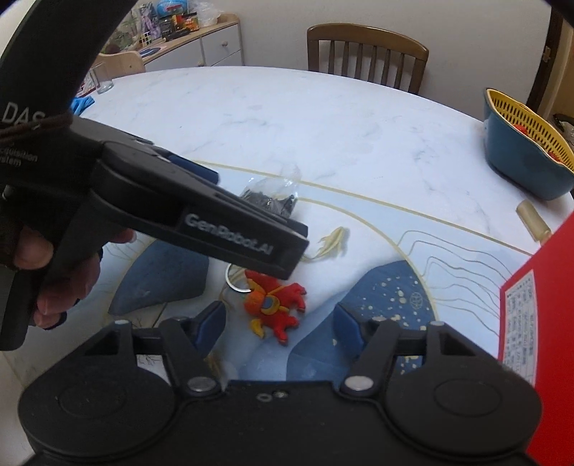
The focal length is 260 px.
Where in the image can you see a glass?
(100, 76)

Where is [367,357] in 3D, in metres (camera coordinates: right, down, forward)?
(0.025, 0.032, 0.069)

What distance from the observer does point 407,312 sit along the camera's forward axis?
17.1 cm

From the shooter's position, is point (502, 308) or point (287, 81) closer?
point (502, 308)

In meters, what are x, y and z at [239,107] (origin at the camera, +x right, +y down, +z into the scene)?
(-0.059, -0.197, 0.344)

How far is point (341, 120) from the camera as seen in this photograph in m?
0.313

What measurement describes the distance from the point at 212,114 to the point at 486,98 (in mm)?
383

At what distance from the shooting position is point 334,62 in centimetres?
87.1

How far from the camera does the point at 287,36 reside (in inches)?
34.43

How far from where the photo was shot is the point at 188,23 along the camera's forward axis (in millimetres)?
712

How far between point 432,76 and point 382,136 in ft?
2.950

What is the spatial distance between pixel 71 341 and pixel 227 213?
192 millimetres

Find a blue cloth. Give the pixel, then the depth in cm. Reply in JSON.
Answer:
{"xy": [82, 104], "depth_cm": 42.8}

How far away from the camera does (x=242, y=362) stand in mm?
157

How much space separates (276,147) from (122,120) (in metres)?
0.301

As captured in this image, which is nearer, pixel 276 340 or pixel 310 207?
pixel 276 340

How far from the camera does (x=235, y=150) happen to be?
0.281m

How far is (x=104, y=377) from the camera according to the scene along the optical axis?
0.050m

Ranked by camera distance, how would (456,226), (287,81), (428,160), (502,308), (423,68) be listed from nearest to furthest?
(502,308)
(456,226)
(428,160)
(287,81)
(423,68)
